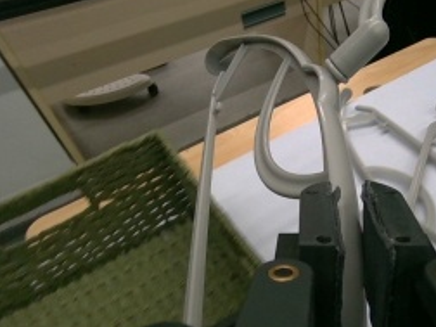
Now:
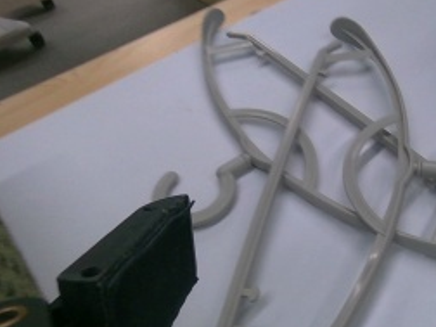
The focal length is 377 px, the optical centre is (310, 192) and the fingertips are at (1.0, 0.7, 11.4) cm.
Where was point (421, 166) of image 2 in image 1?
out of view
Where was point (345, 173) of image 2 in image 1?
out of view
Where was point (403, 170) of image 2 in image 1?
out of view
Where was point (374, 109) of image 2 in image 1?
out of view
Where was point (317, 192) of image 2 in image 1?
out of view
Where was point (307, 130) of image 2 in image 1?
[425, 186]
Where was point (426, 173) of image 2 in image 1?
out of view
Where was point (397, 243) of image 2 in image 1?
out of view
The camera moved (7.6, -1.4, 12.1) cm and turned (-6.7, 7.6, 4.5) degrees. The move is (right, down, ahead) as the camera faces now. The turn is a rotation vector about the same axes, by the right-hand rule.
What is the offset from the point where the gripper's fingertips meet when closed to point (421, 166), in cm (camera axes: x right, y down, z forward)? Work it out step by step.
Match in image 1: out of view, so can't triangulate
Depth ≈ 29.4 cm
Right of the camera = (x − centre x) × depth / focal length = (421 − 310) × 29.4 / 377 = 8.7 cm
Down from the camera = (y − centre y) × depth / focal length = (166 − 192) × 29.4 / 377 = -2.0 cm
From the fingertips = (right, down, depth) − fingertips = (8.7, -2.0, 29.4) − (1.0, 0.7, 11.4) = (7.7, -2.7, 18.0) cm
Between the fingers? no
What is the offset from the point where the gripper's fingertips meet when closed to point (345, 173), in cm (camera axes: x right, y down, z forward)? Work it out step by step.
Match in image 1: out of view, so can't triangulate
Depth ≈ 29.0 cm
Right of the camera = (x − centre x) × depth / focal length = (345 − 310) × 29.0 / 377 = 2.7 cm
Down from the camera = (y − centre y) × depth / focal length = (173 − 192) × 29.0 / 377 = -1.5 cm
From the fingertips = (right, down, depth) − fingertips = (2.7, -1.5, 29.0) − (1.0, 0.7, 11.4) = (1.7, -2.2, 17.6) cm
Between the fingers? no
